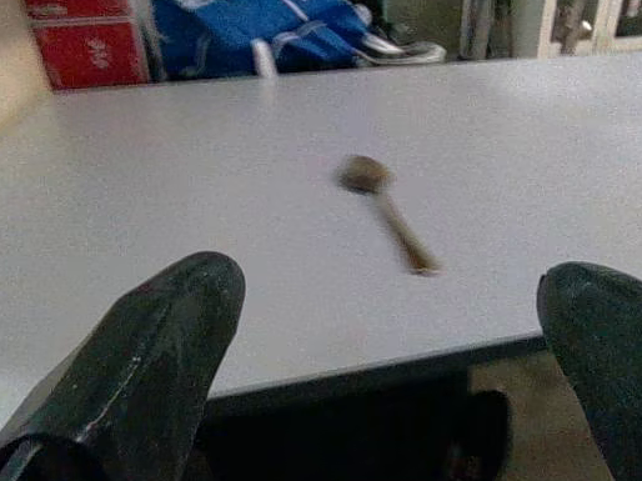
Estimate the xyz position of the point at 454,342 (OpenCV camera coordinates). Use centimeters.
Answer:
(6.7, 5.1, 25.1)

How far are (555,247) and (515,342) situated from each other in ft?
0.32

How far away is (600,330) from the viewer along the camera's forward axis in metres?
0.08

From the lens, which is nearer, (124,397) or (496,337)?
(124,397)

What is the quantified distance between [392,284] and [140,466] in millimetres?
237

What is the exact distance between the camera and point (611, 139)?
482 mm

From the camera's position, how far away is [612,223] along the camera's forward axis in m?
0.34

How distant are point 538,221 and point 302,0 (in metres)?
0.62

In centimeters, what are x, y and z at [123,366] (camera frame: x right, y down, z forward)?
(-2.5, 1.6, 6.5)

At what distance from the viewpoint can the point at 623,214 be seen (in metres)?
0.35

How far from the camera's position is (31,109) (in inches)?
25.44

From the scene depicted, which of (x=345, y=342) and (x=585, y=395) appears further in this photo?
(x=345, y=342)

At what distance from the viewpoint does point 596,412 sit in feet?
0.27

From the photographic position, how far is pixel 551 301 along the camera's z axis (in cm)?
9.3

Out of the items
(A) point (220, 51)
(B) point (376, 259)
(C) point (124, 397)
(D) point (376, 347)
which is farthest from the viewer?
(A) point (220, 51)

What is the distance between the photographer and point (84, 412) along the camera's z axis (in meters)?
0.06

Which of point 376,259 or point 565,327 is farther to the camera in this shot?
point 376,259

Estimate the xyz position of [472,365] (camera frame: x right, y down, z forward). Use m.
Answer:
(0.076, 0.063, 0.252)

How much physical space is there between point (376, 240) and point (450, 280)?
61 millimetres

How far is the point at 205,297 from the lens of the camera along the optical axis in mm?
86

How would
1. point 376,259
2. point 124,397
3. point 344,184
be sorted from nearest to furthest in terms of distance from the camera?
point 124,397 < point 376,259 < point 344,184

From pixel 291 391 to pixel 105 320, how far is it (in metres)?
0.17

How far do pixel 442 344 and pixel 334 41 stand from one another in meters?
0.68
